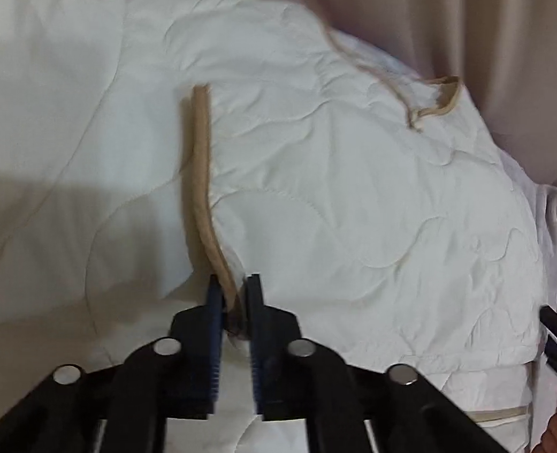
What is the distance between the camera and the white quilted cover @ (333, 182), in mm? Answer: 171 mm
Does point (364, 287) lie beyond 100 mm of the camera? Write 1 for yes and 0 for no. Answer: 1
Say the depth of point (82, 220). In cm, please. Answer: 11.7 cm
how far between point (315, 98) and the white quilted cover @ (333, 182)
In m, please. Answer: 0.053 m
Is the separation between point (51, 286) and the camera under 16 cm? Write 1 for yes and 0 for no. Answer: 1
